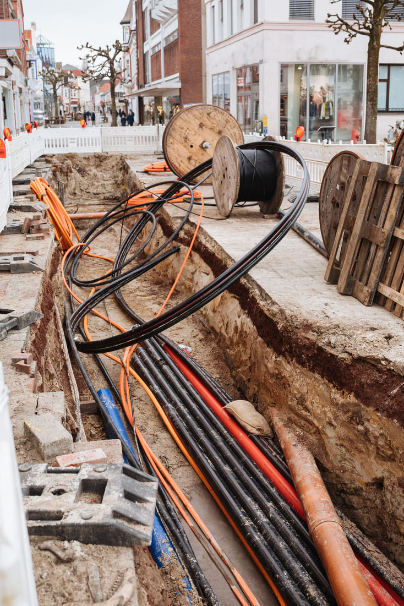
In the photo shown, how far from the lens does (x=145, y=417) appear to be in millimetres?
6570

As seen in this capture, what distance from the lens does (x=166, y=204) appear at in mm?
12389

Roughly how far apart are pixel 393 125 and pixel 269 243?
20.4m

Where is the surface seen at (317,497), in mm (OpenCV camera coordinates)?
(911, 1526, 4826)

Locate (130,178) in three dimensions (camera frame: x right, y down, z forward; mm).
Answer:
(-2156, -3782, 17714)

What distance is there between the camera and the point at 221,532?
508 cm

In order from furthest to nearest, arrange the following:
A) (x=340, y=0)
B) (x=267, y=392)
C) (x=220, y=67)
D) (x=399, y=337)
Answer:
(x=220, y=67), (x=340, y=0), (x=267, y=392), (x=399, y=337)

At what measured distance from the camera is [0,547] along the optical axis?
1128mm

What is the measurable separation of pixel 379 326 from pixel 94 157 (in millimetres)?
18003

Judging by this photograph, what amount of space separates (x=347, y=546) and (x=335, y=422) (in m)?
1.12

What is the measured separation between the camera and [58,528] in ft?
9.66

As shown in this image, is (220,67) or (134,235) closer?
(134,235)

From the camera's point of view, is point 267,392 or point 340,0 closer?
point 267,392

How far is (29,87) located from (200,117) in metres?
47.9

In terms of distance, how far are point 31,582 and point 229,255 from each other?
6863 mm

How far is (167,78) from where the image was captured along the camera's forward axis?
4092cm

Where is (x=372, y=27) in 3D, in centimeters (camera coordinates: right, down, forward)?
(505, -815, 1685)

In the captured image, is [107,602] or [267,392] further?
[267,392]

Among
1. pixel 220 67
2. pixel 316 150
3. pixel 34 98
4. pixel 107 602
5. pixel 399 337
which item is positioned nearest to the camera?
pixel 107 602

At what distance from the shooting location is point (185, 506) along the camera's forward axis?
509cm

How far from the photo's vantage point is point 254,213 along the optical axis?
10765 mm

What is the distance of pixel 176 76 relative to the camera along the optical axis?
37530 millimetres

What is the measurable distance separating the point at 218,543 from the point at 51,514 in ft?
7.46
